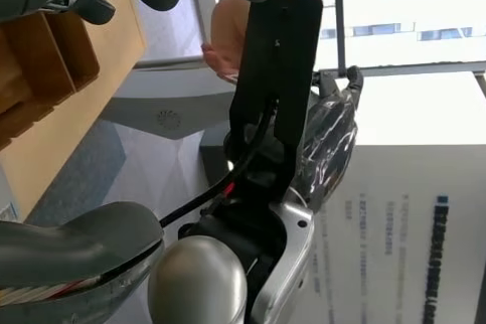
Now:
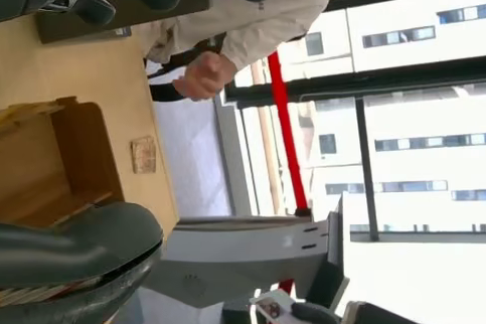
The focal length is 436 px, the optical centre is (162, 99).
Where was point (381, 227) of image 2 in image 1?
[349, 66]
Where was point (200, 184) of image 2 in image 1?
[174, 30]
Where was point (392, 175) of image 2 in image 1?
[364, 19]
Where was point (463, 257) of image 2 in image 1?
[419, 91]
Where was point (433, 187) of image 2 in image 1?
[400, 29]
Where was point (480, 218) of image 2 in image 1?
[439, 57]
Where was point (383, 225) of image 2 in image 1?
[351, 66]
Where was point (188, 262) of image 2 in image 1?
[162, 98]
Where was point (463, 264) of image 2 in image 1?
[418, 97]
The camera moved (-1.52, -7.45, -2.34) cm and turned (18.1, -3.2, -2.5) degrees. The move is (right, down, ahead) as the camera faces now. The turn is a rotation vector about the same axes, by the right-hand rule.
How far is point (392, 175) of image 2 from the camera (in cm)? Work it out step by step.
Same point in image 1: (364, 19)
Lens distortion: small
With the camera's turn undone = (364, 19) rotated by (-18.1, 3.2, 2.5) degrees = (394, 167)
Shift in y = 167 - 175 = -8 px, too small to triangulate
Estimated depth ≈ 298.3 cm
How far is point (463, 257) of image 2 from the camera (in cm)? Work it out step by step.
Same point in image 1: (419, 91)
Lens distortion: too large to triangulate
Estimated depth ≈ 268.0 cm
